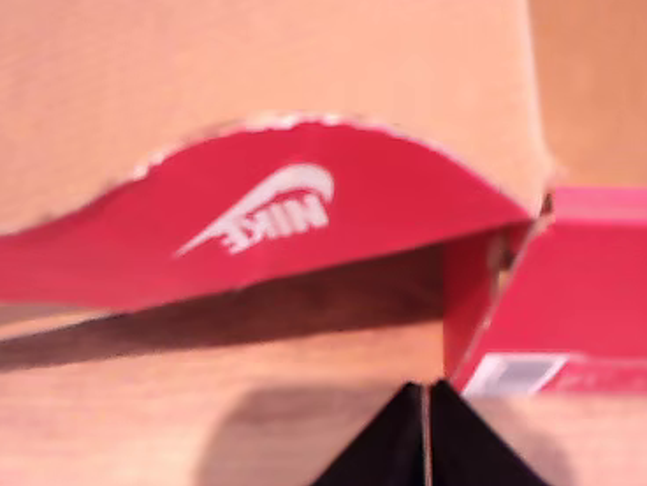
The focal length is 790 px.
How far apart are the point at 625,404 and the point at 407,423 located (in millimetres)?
131

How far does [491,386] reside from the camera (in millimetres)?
207

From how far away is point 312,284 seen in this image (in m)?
0.232

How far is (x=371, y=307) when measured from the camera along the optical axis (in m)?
0.231

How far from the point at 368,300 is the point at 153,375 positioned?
0.204 feet

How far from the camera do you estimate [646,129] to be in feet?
0.797

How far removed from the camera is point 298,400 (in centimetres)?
21.8

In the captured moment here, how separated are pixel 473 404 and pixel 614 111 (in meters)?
0.104

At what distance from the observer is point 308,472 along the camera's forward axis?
21.0cm

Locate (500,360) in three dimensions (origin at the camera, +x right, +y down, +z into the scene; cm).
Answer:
(4.1, 2.7, 18.2)

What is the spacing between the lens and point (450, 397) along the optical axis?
0.123 m

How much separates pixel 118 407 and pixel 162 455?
17mm

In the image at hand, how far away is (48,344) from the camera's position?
0.730 feet

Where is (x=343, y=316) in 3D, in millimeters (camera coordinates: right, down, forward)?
(6, 21, 229)

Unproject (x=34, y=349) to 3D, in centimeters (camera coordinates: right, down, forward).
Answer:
(-7.6, 2.8, 22.2)

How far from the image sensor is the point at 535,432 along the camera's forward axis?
21.6 cm

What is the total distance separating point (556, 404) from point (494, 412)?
1.8cm
